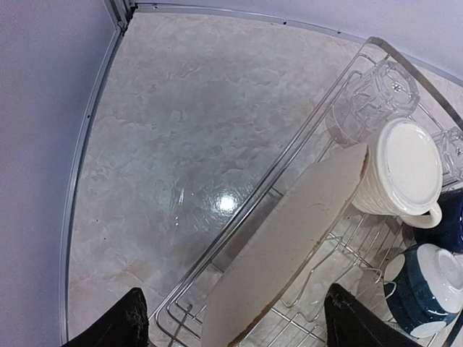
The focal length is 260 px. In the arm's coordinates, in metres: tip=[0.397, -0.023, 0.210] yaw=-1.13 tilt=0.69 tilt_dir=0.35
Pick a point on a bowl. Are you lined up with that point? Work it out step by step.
Bowl: at (423, 277)
Where the gripper would land if it went straight down: (221, 257)
Error right in the picture ~ 0.196 m
Error up in the picture ~ -0.033 m
Picture right, in the arm's axes = (cos(yaw), sin(yaw)) = (cos(-1.13), sin(-1.13)) = (0.427, -0.904)
Picture up, in the arm's axes = (-sin(yaw), cos(yaw)) = (0.904, 0.427)
Move = error right * picture right + error up * picture up = 0.196 * (0.427, -0.904) + (-0.033) * (0.904, 0.427) = (0.054, -0.191) m
Goal = tip + move = (0.397, -0.023) + (0.054, -0.191) = (0.451, -0.214) m
Distance to move = sqrt(0.054**2 + (-0.191)**2) = 0.198 m
Lined up (within 0.02 m)? 0.198 >= 0.02, so no
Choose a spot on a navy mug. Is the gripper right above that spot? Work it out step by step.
Navy mug: at (445, 235)
Where the gripper would land if it went straight down: (221, 257)
Error right in the picture ~ 0.261 m
Error up in the picture ~ 0.004 m
Picture right, in the arm's axes = (cos(yaw), sin(yaw)) = (cos(-1.13), sin(-1.13)) = (0.427, -0.904)
Picture up, in the arm's axes = (-sin(yaw), cos(yaw)) = (0.904, 0.427)
Move = error right * picture right + error up * picture up = 0.261 * (0.427, -0.904) + 0.004 * (0.904, 0.427) = (0.115, -0.234) m
Goal = tip + move = (0.397, -0.023) + (0.115, -0.234) = (0.512, -0.257) m
Distance to move = sqrt(0.115**2 + (-0.234)**2) = 0.261 m
Lined up (within 0.02 m)? 0.261 >= 0.02, so no
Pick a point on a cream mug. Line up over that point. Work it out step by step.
Cream mug: at (401, 186)
Where the gripper would land if it went straight down: (221, 257)
Error right in the picture ~ 0.164 m
Error up in the picture ~ 0.061 m
Picture right, in the arm's axes = (cos(yaw), sin(yaw)) = (cos(-1.13), sin(-1.13)) = (0.427, -0.904)
Picture up, in the arm's axes = (-sin(yaw), cos(yaw)) = (0.904, 0.427)
Move = error right * picture right + error up * picture up = 0.164 * (0.427, -0.904) + 0.061 * (0.904, 0.427) = (0.125, -0.122) m
Goal = tip + move = (0.397, -0.023) + (0.125, -0.122) = (0.522, -0.145) m
Distance to move = sqrt(0.125**2 + (-0.122)**2) = 0.175 m
Lined up before moving (within 0.02 m)? 0.175 >= 0.02, so no
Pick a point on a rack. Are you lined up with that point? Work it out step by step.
Rack: at (352, 256)
Where the gripper would land if it went straight down: (221, 257)
Error right in the picture ~ 0.170 m
Error up in the picture ~ -0.012 m
Picture right, in the arm's axes = (cos(yaw), sin(yaw)) = (cos(-1.13), sin(-1.13)) = (0.427, -0.904)
Picture up, in the arm's axes = (-sin(yaw), cos(yaw)) = (0.904, 0.427)
Move = error right * picture right + error up * picture up = 0.170 * (0.427, -0.904) + (-0.012) * (0.904, 0.427) = (0.062, -0.159) m
Goal = tip + move = (0.397, -0.023) + (0.062, -0.159) = (0.459, -0.182) m
Distance to move = sqrt(0.062**2 + (-0.159)**2) = 0.171 m
Lined up (within 0.02 m)? 0.171 >= 0.02, so no
